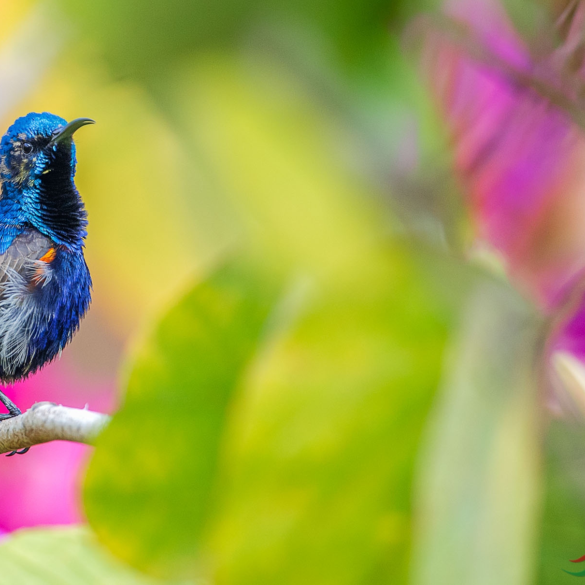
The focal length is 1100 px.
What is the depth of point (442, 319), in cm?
16.8
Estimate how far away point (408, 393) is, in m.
0.17
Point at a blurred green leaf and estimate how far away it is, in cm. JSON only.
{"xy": [177, 421], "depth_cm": 18.9}
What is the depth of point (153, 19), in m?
0.14
